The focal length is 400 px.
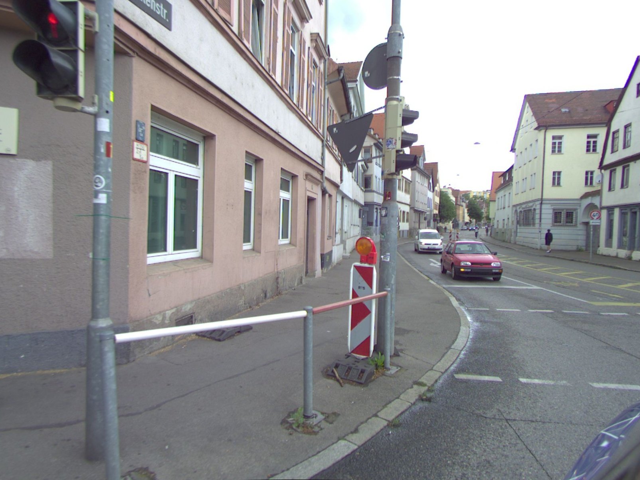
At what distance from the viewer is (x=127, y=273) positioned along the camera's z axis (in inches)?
160

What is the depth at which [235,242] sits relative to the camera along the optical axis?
6.75 meters

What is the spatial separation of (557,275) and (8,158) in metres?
18.3

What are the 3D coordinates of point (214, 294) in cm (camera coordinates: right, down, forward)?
(-162, 80, 599)

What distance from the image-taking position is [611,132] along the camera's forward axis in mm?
31592

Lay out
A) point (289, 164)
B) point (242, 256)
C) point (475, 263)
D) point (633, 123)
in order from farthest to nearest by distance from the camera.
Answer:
1. point (633, 123)
2. point (475, 263)
3. point (289, 164)
4. point (242, 256)

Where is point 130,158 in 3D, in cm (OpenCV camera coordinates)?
(-197, -82, 401)

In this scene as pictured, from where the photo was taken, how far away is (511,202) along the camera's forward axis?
2046 inches

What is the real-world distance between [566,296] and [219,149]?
9869 millimetres

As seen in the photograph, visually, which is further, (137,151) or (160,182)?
(160,182)

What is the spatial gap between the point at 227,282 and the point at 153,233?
1.87 meters

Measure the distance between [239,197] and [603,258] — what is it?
28.5 metres

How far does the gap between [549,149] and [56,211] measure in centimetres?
4162

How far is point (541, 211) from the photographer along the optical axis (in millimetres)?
38152

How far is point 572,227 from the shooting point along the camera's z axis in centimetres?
3724

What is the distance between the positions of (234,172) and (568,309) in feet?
25.1

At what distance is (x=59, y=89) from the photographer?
88.2 inches

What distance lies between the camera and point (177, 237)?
536cm

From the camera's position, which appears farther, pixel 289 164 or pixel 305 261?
pixel 305 261

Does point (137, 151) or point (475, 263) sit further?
point (475, 263)

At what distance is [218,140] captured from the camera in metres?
5.98

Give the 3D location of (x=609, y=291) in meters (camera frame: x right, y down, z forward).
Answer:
(8.16, 1.41, 11.83)

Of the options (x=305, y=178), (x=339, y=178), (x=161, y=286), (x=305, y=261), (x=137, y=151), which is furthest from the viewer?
(x=339, y=178)
